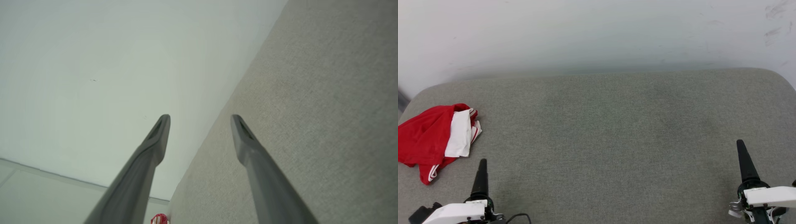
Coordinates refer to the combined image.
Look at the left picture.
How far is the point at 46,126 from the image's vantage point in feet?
2.524

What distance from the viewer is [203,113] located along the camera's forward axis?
710 millimetres

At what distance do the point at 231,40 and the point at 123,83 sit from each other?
472 millimetres

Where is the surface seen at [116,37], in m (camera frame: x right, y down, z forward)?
(-0.303, -0.272, 0.553)

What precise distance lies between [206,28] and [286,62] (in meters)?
0.366

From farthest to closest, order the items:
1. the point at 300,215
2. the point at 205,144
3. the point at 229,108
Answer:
the point at 205,144, the point at 229,108, the point at 300,215

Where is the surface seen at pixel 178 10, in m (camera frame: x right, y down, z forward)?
(-0.068, -0.340, 0.508)

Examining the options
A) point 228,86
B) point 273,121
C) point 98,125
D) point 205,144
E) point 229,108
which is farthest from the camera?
point 98,125

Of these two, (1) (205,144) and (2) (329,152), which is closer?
(2) (329,152)

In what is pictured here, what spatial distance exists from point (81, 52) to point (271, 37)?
676 mm

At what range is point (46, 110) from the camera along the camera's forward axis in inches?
28.35

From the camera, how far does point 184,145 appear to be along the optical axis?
0.815 meters

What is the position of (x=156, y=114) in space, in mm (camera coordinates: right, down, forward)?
(-194, 18, 714)

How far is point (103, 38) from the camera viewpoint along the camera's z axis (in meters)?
0.554

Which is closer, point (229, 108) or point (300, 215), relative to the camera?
point (300, 215)

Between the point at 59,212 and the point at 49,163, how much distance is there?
0.306 metres

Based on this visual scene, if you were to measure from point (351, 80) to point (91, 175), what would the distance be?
49.59 inches

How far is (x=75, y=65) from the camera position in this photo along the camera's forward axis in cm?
60.8

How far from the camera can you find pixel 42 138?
811mm

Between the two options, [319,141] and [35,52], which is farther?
[35,52]

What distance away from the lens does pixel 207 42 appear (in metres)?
0.557

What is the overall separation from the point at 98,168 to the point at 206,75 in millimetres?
875

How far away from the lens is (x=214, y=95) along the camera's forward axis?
0.663 meters
